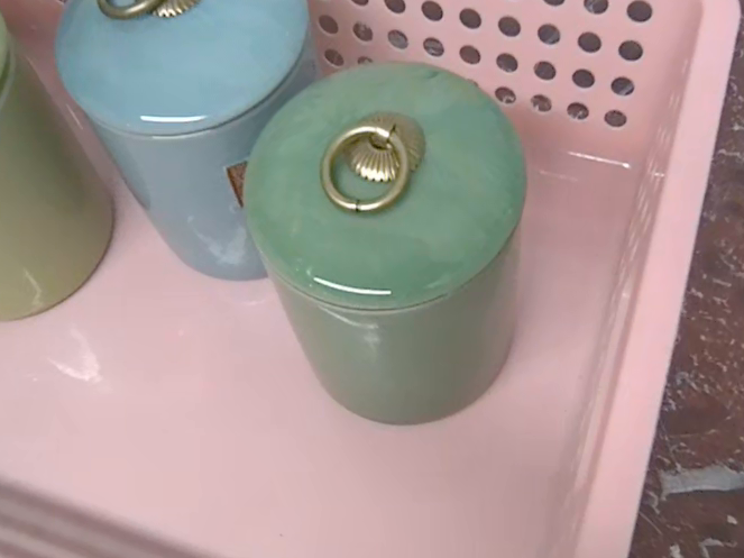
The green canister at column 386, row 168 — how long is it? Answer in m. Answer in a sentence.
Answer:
The longest measurement of the green canister at column 386, row 168 is around 0.107 m.
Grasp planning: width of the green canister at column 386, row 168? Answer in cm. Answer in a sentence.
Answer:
The estimated width of the green canister at column 386, row 168 is 7.2 cm.
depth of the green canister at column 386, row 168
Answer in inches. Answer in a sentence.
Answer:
Looking through the camera, the green canister at column 386, row 168 is about 7.9 in away.
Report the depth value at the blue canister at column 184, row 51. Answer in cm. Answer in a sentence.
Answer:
The estimated depth of the blue canister at column 184, row 51 from the camera is 22.5 cm.
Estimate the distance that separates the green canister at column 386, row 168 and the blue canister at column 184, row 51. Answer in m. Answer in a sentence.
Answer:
The distance of the green canister at column 386, row 168 from the blue canister at column 184, row 51 is about 0.077 m.
